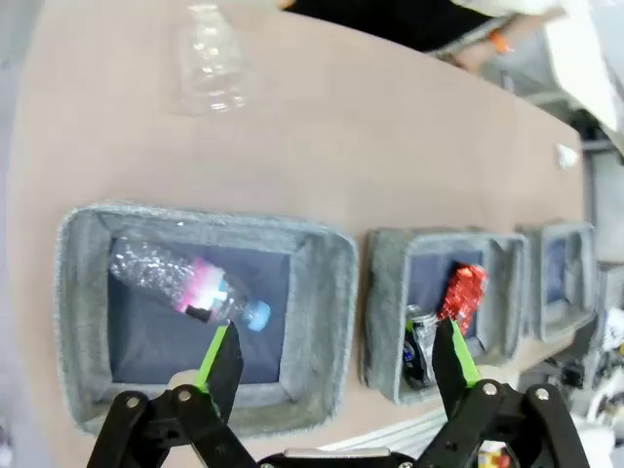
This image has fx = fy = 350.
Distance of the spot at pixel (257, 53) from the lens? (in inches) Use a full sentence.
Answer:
In camera coordinates, the spot at pixel (257, 53) has a depth of 15.3 in.
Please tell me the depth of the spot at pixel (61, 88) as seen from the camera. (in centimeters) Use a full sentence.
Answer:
In this image, the depth of the spot at pixel (61, 88) is roughly 29.1 cm.
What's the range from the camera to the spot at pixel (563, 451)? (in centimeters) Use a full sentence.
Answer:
The z-distance from the camera to the spot at pixel (563, 451) is 6.1 cm.
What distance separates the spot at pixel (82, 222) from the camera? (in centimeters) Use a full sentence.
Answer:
The camera sees the spot at pixel (82, 222) at a depth of 28.1 cm.
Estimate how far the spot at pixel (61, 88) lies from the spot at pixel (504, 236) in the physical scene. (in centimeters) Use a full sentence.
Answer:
distance from the spot at pixel (504, 236) to the spot at pixel (61, 88) is roughly 61.6 cm
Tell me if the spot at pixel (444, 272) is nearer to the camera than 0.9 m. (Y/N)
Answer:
Y
